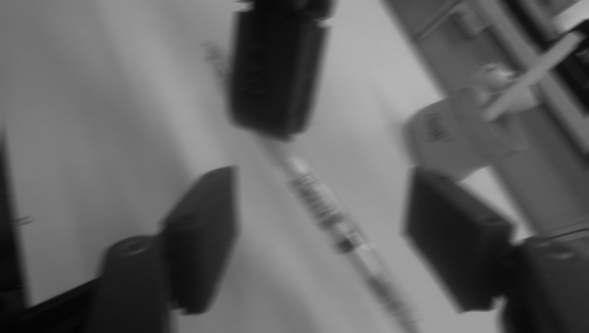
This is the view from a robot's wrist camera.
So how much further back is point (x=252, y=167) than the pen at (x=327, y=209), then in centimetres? 6.4
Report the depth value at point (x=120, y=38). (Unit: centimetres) 16.7
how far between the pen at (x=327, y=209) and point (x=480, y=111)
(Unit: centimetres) 22.2
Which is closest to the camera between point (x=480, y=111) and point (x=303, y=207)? point (x=303, y=207)
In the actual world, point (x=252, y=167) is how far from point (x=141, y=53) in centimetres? 9.1
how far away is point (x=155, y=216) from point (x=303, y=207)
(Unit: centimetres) 8.8
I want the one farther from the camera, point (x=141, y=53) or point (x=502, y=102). point (x=502, y=102)
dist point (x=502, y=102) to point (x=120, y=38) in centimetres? 30.9
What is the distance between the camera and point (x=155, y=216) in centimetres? 13.4
